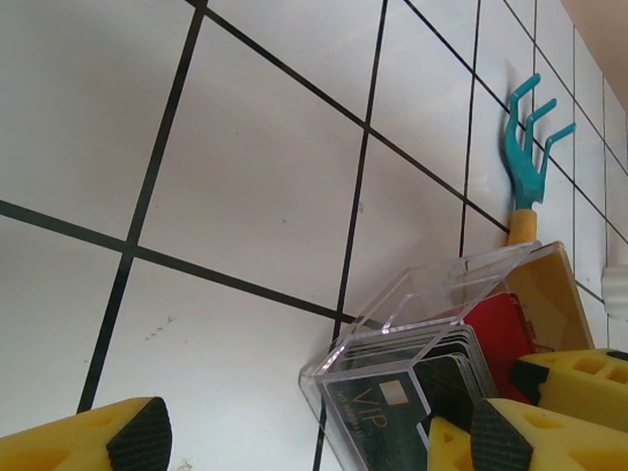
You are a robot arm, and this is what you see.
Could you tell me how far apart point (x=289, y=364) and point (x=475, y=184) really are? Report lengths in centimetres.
19.6

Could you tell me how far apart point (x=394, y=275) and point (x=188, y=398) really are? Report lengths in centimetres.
12.6

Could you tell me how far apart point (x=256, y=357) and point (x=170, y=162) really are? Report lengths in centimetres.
8.0

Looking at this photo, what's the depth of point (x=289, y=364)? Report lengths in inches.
7.4

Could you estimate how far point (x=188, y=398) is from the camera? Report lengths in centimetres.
15.6

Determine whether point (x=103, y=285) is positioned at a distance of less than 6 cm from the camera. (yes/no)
no

